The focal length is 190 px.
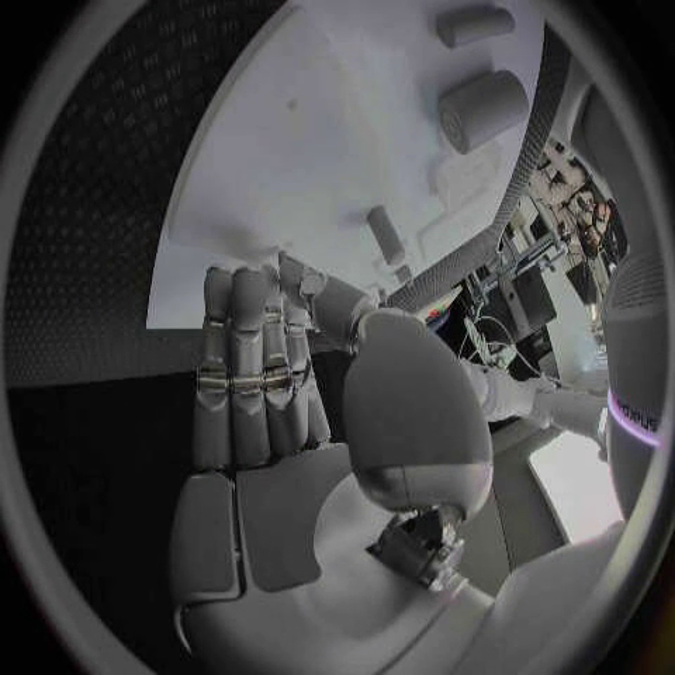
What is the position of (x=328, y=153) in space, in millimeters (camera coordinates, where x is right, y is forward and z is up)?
(-3, 91, 86)

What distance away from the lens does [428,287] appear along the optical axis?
477mm

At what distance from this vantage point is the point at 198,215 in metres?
0.083

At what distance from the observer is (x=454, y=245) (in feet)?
0.947

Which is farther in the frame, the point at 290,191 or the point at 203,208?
the point at 290,191

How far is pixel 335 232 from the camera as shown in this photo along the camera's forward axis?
0.510 ft

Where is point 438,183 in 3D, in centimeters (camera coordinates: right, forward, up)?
(9.9, 14.0, 11.6)

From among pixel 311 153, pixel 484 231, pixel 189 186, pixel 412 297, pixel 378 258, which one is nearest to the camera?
pixel 189 186

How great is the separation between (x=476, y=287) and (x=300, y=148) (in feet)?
4.420

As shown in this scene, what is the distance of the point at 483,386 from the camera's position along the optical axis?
13.02 inches

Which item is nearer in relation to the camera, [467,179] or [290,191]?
[290,191]

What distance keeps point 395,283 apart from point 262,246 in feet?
0.847

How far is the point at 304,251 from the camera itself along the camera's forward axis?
15.9 centimetres

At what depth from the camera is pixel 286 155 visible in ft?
0.267

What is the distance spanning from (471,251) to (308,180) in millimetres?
450

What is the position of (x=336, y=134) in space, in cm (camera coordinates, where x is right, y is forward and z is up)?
(0.2, 8.2, 9.0)

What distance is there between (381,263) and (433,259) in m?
0.145

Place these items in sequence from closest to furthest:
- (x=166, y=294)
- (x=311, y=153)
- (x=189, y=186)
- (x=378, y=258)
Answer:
(x=189, y=186) < (x=311, y=153) < (x=166, y=294) < (x=378, y=258)

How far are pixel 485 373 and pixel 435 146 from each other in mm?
409

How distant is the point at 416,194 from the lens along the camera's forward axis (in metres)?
0.146

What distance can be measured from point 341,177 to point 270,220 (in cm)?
5.3

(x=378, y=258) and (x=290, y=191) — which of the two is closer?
(x=290, y=191)

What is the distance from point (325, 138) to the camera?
8.2 cm
